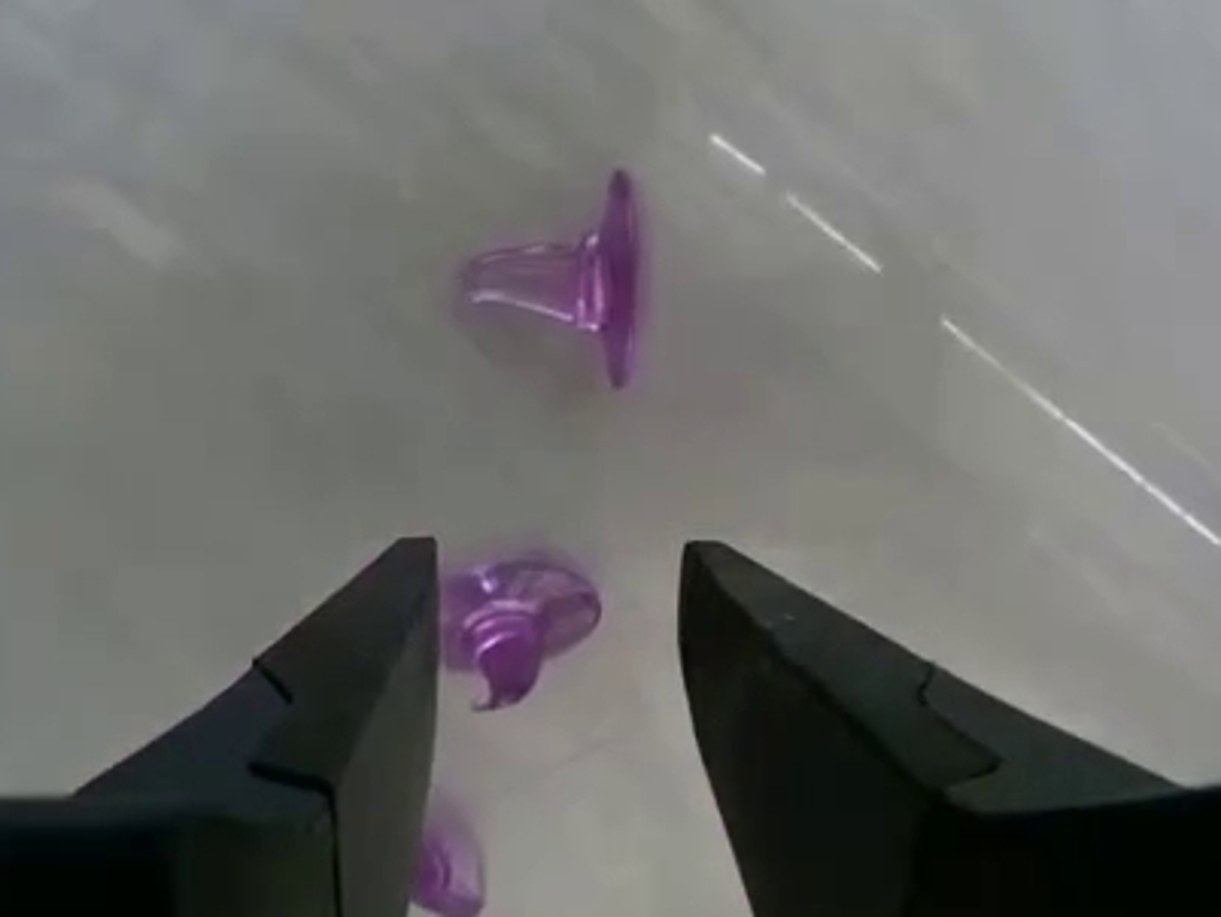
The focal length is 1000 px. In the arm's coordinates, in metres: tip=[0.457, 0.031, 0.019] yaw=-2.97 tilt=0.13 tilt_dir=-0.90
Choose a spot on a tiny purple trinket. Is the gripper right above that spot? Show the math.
Tiny purple trinket: at (517, 620)
Where the gripper would land: (585, 540)
Error right in the picture ≈ -0.009 m
Error up in the picture ≈ -0.012 m
Picture right, in the arm's axes = (cos(yaw), sin(yaw)) = (cos(-2.97), sin(-2.97)) = (-0.985, -0.171)
Picture up, in the arm's axes = (-sin(yaw), cos(yaw)) = (0.171, -0.985)
Move = error right · picture right + error up · picture up = -0.009 · (-0.985, -0.171) + (-0.012) · (0.171, -0.985) = (0.007, 0.013) m
Target = tip + move = (0.457, 0.031) + (0.007, 0.013) = (0.464, 0.044) m
Distance to move = √(0.007² + 0.013²) = 0.015 m
Lined up (within 0.02 m)? 0.015 < 0.02, so yes
